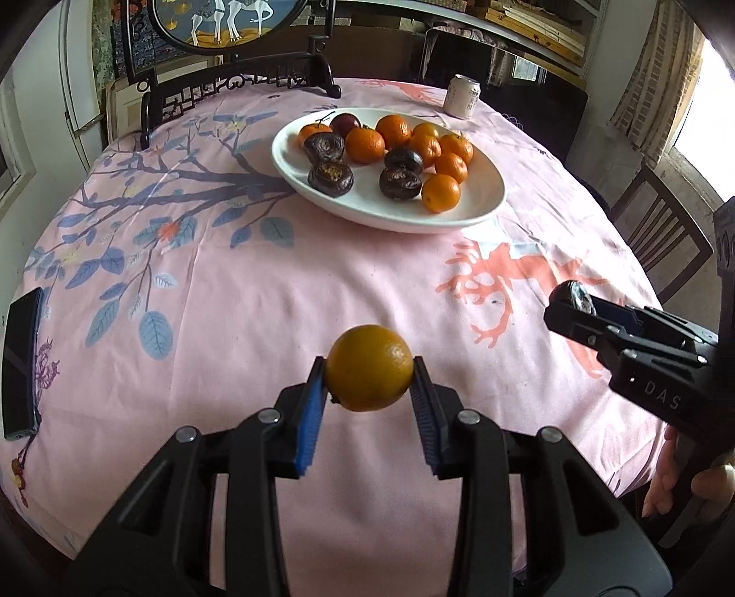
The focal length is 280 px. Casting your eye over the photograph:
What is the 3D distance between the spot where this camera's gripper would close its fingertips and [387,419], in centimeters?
4.7

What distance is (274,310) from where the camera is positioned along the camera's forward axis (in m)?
0.184

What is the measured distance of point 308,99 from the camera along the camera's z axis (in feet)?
1.419

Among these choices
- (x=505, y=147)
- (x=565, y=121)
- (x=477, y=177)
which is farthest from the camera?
(x=565, y=121)

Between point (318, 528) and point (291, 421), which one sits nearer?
point (291, 421)

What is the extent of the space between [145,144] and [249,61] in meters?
0.241

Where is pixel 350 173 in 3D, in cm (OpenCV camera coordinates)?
(-1.6, -10.9, 24.4)

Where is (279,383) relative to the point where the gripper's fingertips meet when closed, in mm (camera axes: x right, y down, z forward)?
(-52, 20, 26)

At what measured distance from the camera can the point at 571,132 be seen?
1066mm

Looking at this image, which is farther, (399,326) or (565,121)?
(565,121)

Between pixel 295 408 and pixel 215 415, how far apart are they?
96mm

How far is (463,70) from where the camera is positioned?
6.480 feet

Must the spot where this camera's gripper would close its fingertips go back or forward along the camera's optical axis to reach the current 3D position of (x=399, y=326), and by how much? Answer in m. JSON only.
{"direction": "forward", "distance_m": 0.060}

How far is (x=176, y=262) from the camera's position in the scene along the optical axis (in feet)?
0.633

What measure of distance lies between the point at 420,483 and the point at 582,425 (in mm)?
134

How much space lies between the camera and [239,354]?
0.162m

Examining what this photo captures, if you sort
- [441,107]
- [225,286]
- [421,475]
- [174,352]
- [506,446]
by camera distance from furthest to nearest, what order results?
[441,107]
[225,286]
[174,352]
[421,475]
[506,446]

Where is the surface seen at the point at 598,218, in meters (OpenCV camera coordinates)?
(0.365, -0.116, 0.325)

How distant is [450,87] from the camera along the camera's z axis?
441 mm

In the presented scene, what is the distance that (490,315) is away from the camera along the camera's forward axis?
0.674ft

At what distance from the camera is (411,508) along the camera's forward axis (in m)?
0.119

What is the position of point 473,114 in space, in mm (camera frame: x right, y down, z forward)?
(239, -399, 512)

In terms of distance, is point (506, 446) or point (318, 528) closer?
point (506, 446)

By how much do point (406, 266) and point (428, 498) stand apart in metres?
0.167

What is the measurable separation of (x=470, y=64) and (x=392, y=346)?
2966 millimetres

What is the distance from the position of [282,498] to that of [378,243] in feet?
0.647

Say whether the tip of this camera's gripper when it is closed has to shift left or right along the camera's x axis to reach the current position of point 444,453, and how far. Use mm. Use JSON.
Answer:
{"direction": "right", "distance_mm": 21}
